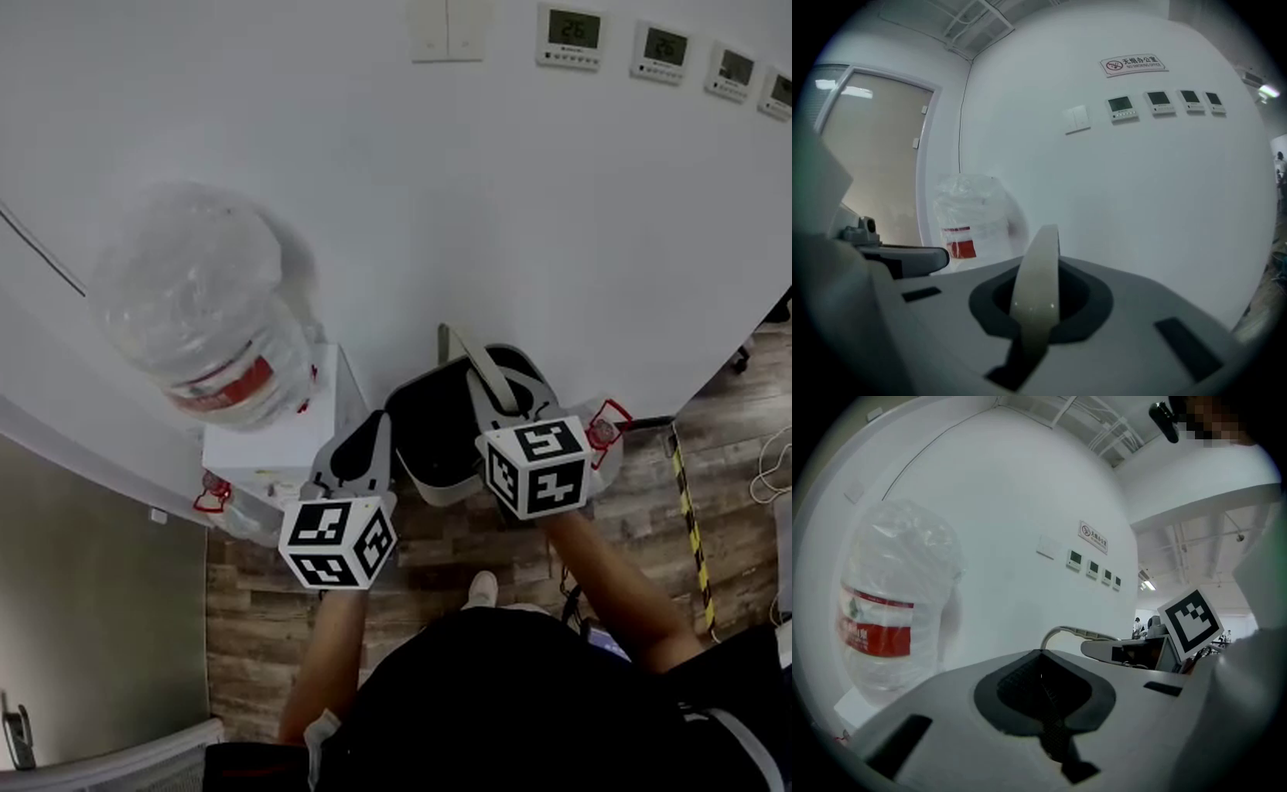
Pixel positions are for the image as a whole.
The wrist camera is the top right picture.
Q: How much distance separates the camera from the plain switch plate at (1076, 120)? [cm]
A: About 33.9 cm from the camera.
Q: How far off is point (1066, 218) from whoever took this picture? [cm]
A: 36.9 cm from the camera.
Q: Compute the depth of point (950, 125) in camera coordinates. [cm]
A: Depth: 78.0 cm.
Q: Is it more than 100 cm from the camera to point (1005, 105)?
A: no
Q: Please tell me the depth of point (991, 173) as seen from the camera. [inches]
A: 21.5 in from the camera.
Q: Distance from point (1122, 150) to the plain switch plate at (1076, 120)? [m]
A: 0.180 m or so.
